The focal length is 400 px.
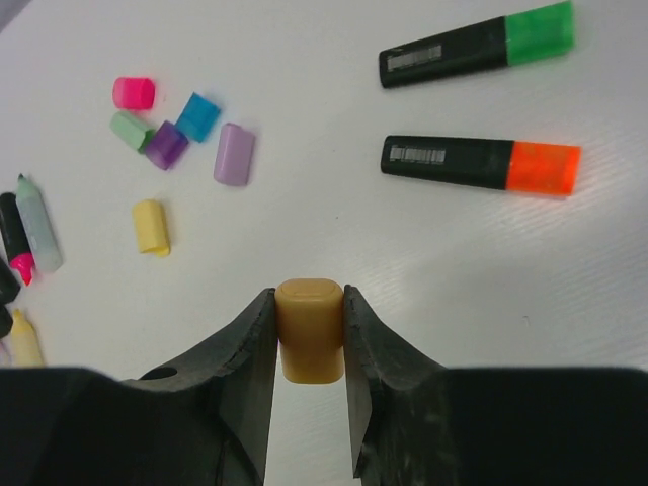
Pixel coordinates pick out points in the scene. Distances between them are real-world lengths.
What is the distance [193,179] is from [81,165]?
0.434 ft

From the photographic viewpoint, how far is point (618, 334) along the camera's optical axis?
0.671 ft

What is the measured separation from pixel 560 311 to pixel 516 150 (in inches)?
3.54

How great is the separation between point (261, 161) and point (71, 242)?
0.209 m

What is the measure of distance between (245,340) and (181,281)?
0.238m

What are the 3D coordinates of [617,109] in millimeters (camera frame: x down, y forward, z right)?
(-72, 209, 154)

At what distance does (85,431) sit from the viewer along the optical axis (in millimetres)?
35

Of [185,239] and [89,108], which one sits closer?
[185,239]

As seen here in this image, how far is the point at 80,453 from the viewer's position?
1.34 inches

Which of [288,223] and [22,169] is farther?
[22,169]

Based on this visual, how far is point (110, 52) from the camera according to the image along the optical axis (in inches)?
14.00

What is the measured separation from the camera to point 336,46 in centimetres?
27.2

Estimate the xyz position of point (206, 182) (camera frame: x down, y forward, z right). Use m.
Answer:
(-0.049, 0.308, -0.092)

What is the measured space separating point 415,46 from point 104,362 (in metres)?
0.344

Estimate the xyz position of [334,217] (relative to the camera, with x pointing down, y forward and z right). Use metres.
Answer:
(-0.019, 0.267, 0.006)

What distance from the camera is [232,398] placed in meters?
0.071

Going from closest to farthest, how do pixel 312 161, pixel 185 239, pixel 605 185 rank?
pixel 605 185 < pixel 312 161 < pixel 185 239

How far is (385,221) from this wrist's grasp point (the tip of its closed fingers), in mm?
118

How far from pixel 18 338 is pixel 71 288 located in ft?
0.235

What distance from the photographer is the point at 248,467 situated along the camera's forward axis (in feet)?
0.274

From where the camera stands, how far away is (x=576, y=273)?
213 millimetres

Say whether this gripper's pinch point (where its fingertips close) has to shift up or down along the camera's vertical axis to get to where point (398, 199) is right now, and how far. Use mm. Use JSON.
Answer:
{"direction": "up", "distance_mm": 48}

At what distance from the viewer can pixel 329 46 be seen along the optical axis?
0.898ft

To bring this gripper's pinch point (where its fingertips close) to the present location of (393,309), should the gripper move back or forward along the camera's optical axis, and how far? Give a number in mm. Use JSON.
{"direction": "forward", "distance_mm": 100}

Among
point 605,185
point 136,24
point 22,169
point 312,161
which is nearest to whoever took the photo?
point 605,185

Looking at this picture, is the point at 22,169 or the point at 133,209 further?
the point at 22,169

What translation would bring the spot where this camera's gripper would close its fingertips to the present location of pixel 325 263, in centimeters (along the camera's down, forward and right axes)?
(-0.7, 11.9, 0.5)
